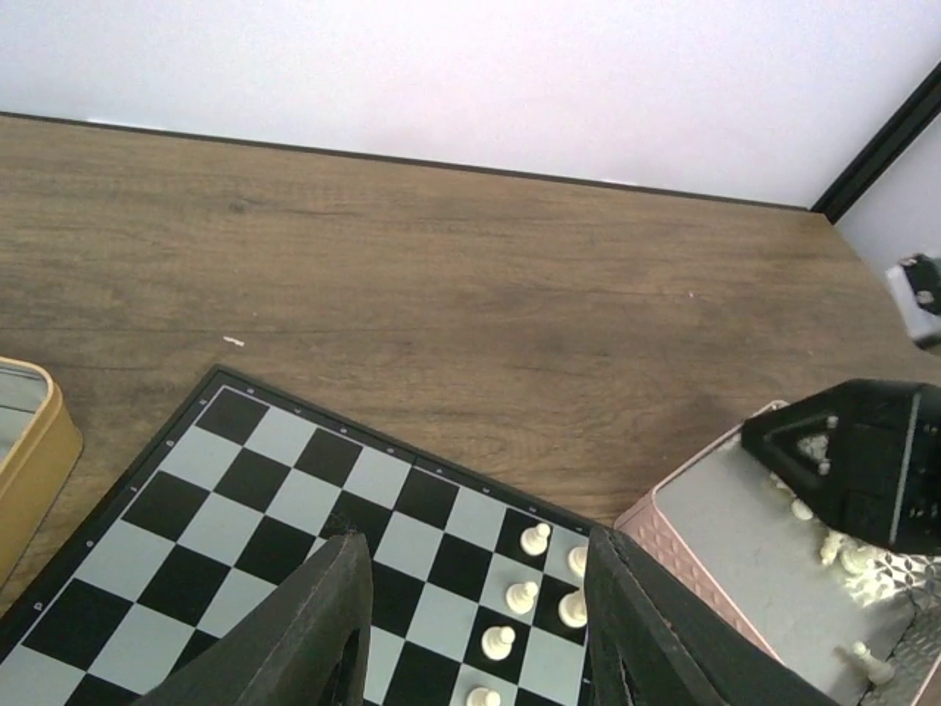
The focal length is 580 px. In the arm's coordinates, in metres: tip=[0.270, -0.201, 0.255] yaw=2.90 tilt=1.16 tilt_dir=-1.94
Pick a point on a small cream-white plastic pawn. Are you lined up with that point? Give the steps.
Small cream-white plastic pawn: at (534, 540)
Going straight down, the gripper lands: below the picture
Error right in the picture ≈ 0.095 m
Error up in the picture ≈ 0.104 m
Picture right, in the arm's axes = (cos(yaw), sin(yaw)) = (cos(2.90), sin(2.90)) = (-0.971, 0.239)
Picture up, in the arm's axes = (-sin(yaw), cos(yaw)) = (-0.239, -0.971)
Move = error right * picture right + error up * picture up = 0.095 * (-0.971, 0.239) + 0.104 * (-0.239, -0.971) = (-0.117, -0.078) m
Target = tip + move = (0.270, -0.201) + (-0.117, -0.078) = (0.153, -0.279) m
Distance to move = sqrt((-0.117)^2 + (-0.078)^2) = 0.141 m
Lined up (within 0.02 m)? 0.141 >= 0.02, so no
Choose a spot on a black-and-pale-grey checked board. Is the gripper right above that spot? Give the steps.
Black-and-pale-grey checked board: at (253, 474)
Going straight down, the gripper lands: below the picture
Error right in the picture ≈ -0.070 m
Error up in the picture ≈ 0.128 m
Picture right, in the arm's axes = (cos(yaw), sin(yaw)) = (cos(2.90), sin(2.90)) = (-0.971, 0.239)
Picture up, in the arm's axes = (-sin(yaw), cos(yaw)) = (-0.239, -0.971)
Move = error right * picture right + error up * picture up = -0.070 * (-0.971, 0.239) + 0.128 * (-0.239, -0.971) = (0.037, -0.141) m
Target = tip + move = (0.270, -0.201) + (0.037, -0.141) = (0.307, -0.342) m
Distance to move = sqrt(0.037^2 + (-0.141)^2) = 0.146 m
Lined up (within 0.02 m)? 0.146 >= 0.02, so no
